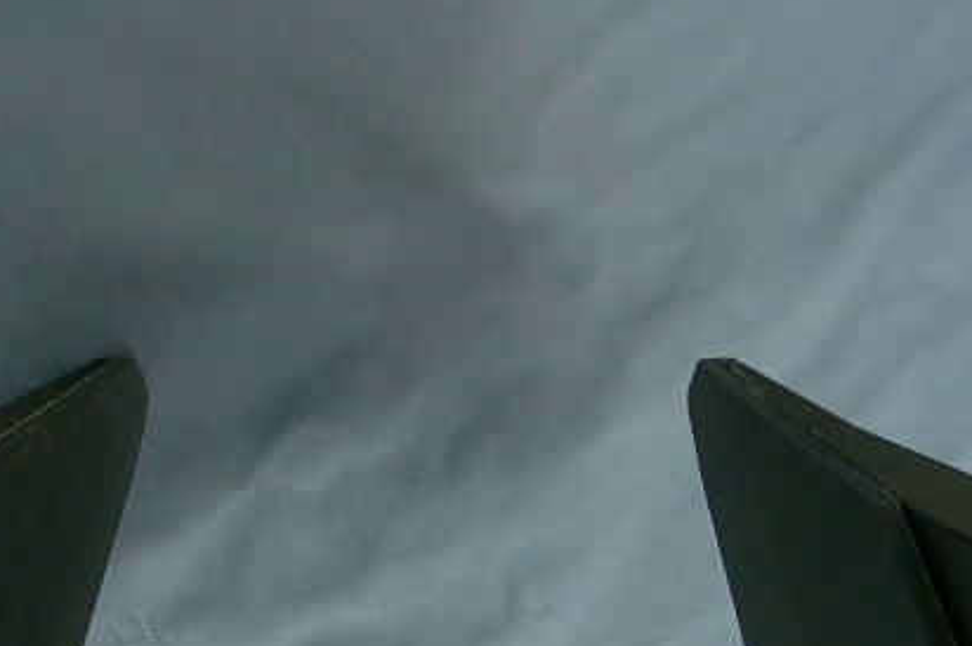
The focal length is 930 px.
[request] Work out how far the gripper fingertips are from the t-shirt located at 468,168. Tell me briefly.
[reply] The straight-line distance between the gripper tips and the t-shirt located at 468,168 is 4.3 cm.
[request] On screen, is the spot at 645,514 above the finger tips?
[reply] No.
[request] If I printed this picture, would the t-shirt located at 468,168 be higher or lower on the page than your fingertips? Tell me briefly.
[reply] In the picture, the t-shirt located at 468,168 appears higher than the fingertips.
